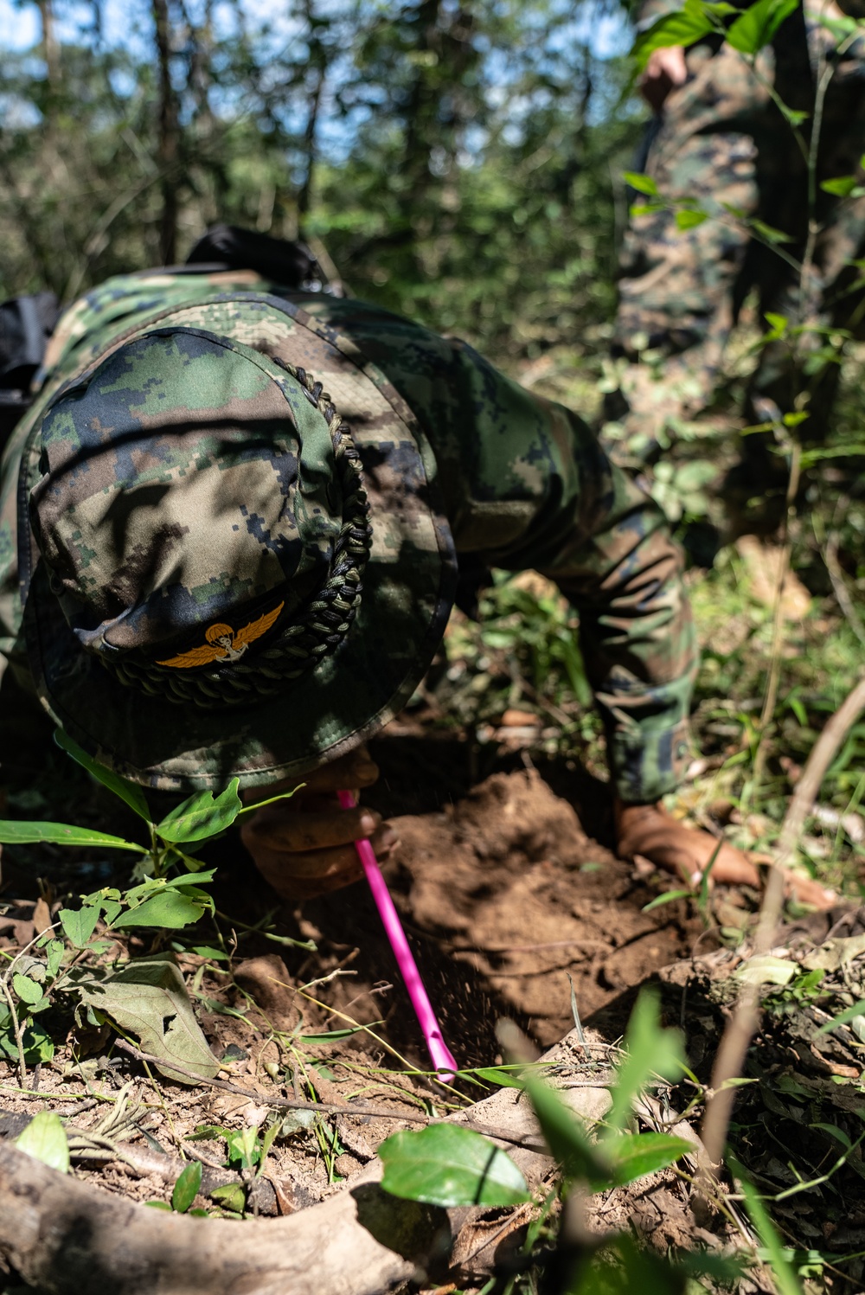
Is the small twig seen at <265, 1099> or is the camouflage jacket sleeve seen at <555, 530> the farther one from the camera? The camouflage jacket sleeve
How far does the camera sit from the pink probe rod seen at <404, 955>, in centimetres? 74 centimetres
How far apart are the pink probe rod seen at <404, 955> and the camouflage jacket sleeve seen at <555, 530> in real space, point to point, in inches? 13 inches
